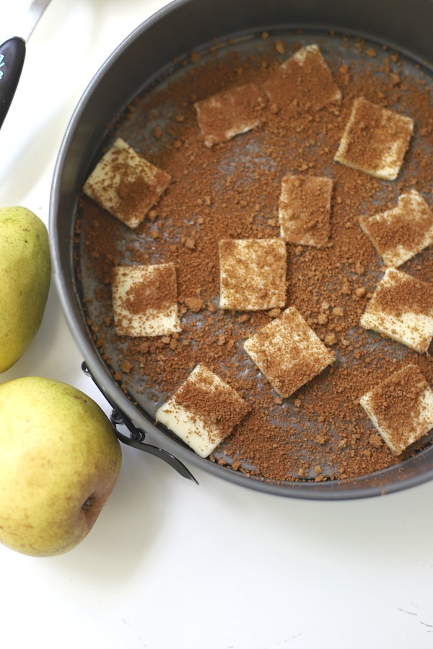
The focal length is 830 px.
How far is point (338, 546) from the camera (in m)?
0.450
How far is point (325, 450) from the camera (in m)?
0.449
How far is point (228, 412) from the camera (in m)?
0.441
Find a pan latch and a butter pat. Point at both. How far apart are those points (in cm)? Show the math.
Pan latch: at (141, 436), depth ≈ 43.6 cm
Butter pat: at (203, 411), depth ≈ 44.2 cm
Difference across the image ≈ 3.5 cm
Depth difference = 44.2 - 43.6 = 0.6 cm
Total distance = √(difference across the image² + depth difference²) = √(3.5² + 0.6²) = 3.6 cm
